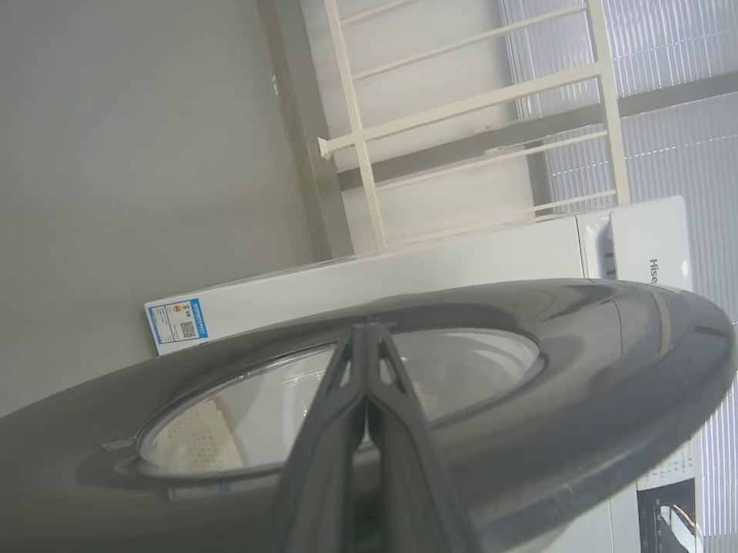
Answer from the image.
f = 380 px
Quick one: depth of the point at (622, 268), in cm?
41.1 centimeters, roughly.
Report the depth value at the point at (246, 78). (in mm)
About 922 millimeters.
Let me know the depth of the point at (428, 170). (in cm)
Roughly 110.0 centimeters.
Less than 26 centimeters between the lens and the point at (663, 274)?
No
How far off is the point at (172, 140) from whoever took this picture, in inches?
It's roughly 27.2 inches from the lens.
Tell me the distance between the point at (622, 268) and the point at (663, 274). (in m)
Estimated: 0.045 meters.
